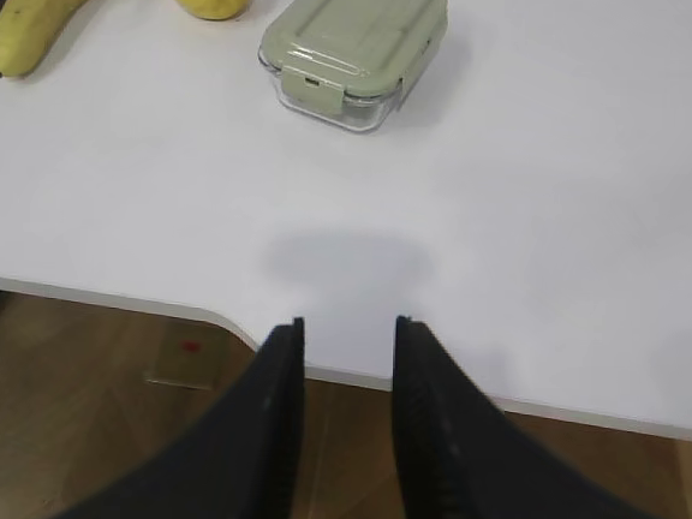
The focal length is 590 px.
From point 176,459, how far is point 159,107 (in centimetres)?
40.6

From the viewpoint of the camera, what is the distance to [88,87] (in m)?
0.445

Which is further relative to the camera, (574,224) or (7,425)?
(7,425)

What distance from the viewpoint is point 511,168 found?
417 millimetres

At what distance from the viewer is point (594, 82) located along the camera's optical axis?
473mm

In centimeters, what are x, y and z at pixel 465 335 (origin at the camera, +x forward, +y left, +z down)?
(34.4, -7.0, 4.4)

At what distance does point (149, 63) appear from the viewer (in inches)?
18.26

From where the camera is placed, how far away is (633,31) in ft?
1.678

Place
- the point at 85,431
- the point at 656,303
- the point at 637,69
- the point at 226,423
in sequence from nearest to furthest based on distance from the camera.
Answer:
the point at 226,423 < the point at 656,303 < the point at 637,69 < the point at 85,431

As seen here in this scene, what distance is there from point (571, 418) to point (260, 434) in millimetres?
291

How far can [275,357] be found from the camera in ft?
0.332

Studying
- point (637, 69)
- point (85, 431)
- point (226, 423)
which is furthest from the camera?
point (85, 431)

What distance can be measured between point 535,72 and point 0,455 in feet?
3.671

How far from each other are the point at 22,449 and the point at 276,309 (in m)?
0.984

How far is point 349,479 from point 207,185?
842mm

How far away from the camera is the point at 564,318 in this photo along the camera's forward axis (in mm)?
353

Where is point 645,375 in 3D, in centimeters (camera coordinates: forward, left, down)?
(33.5, -16.9, 6.5)

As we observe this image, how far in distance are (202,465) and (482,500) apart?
0.108 feet

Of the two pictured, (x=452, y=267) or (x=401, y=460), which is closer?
(x=401, y=460)

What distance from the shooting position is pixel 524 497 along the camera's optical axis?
0.212 feet

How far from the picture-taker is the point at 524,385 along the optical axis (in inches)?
12.99

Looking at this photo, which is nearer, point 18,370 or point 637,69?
point 637,69

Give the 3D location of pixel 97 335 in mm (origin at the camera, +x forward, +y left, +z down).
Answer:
(1221, 505, 155)
